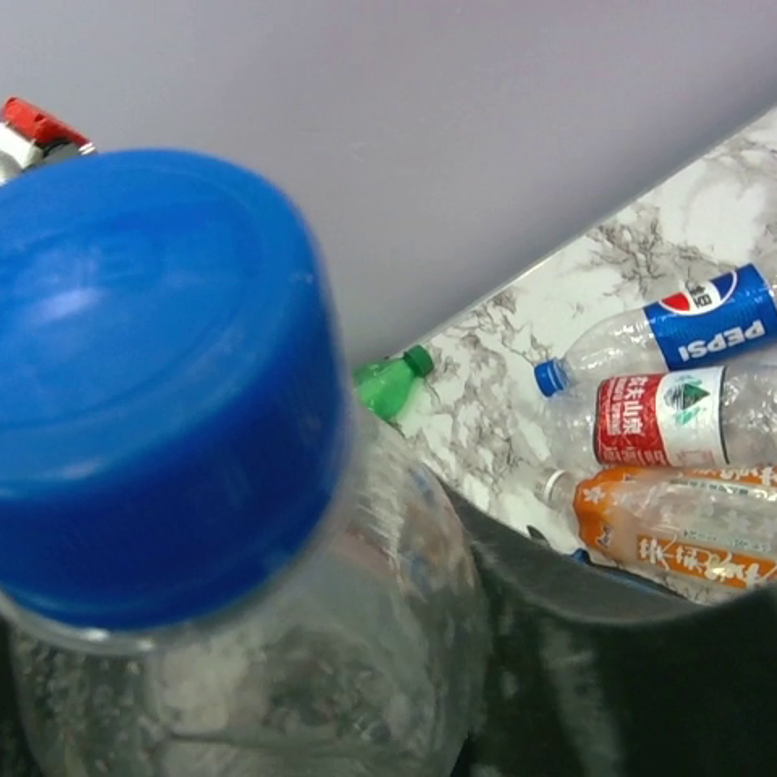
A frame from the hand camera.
The side offset from the fingertips to the blue Pepsi label works out to thirty-one centimetres right.
The depth of the blue cap at (x=57, y=392) is six centimetres.
In the pointing direction, the distance still to close between the jaws and the blue Pepsi label is twenty-five centimetres.
